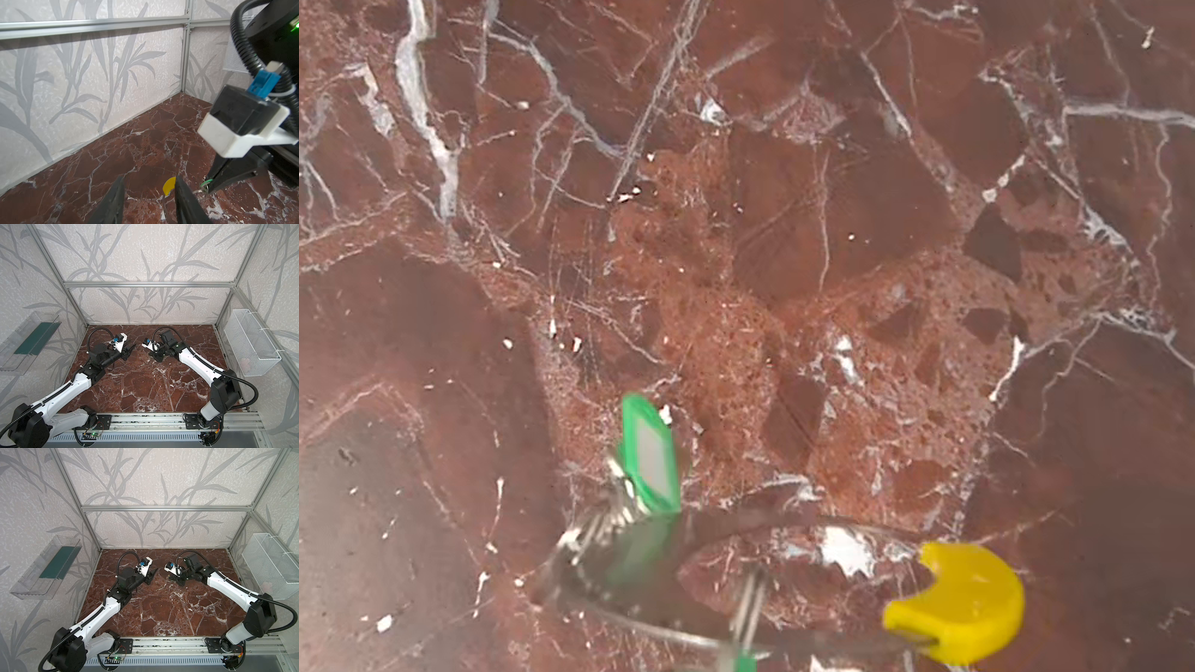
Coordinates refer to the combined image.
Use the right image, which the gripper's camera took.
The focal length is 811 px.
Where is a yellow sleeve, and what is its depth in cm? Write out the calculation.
Pixel: (956, 600)
Opposite edges: (929, 657), (992, 552)
Size in the image = sqrt((992 - 929)^2 + (657 - 552)^2) = 122 px
Physical size ≈ 4.0 cm
Distance = focal length * physical size / size in the image = 811 * 4.0 / 122 = 26.6 cm
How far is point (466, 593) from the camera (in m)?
0.276
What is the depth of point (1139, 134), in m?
0.351
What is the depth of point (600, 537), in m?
0.283
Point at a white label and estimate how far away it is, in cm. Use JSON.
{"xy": [648, 453], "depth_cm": 29.0}
